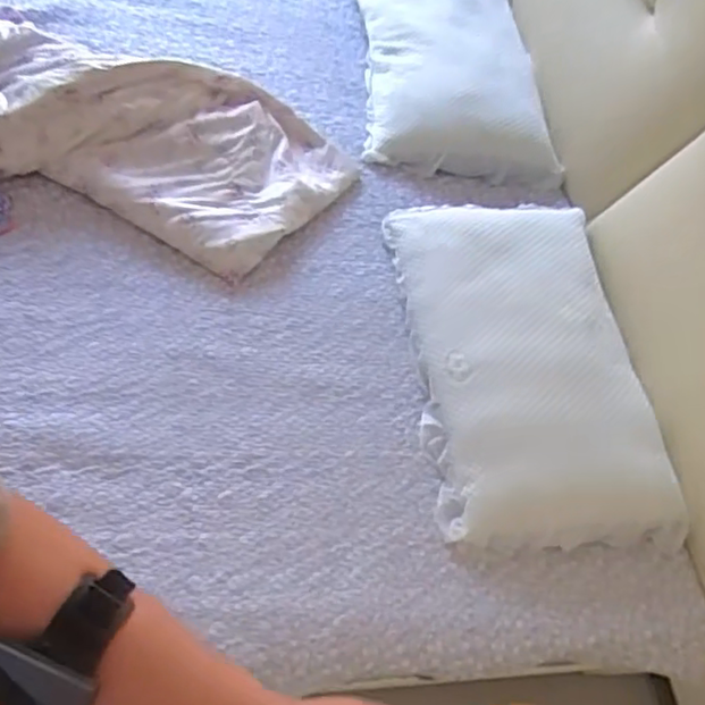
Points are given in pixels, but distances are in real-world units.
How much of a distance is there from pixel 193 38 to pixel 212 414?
0.887m

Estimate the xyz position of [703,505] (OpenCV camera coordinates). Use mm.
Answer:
(684, 307, 1485)

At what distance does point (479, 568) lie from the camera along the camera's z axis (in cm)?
121.5

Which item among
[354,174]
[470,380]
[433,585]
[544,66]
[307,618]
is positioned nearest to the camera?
[307,618]

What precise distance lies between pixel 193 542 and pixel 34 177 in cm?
72.6

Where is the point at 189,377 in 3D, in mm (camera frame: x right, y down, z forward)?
(-282, 44, 1197)

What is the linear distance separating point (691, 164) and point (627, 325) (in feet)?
1.048

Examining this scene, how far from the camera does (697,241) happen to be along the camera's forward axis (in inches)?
54.88

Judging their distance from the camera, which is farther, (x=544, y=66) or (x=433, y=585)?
(x=544, y=66)

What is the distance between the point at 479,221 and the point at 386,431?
0.478m

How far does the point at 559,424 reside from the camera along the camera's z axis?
1.291 m

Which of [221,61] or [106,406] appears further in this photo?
[221,61]

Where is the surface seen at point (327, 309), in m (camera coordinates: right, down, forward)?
(-0.051, -0.079, 1.360)

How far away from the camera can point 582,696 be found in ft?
5.100

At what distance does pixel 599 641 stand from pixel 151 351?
35.35 inches

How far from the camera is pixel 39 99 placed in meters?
1.214

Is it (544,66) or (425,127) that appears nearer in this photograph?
(425,127)

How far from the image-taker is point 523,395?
1.298 meters

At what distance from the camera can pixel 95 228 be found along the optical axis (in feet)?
4.158

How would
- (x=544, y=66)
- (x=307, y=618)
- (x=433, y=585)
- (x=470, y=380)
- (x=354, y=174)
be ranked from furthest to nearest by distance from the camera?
(x=544, y=66)
(x=354, y=174)
(x=470, y=380)
(x=433, y=585)
(x=307, y=618)

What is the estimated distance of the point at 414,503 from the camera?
1.233 m

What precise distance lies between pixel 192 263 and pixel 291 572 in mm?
587

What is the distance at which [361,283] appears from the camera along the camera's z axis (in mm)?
1419
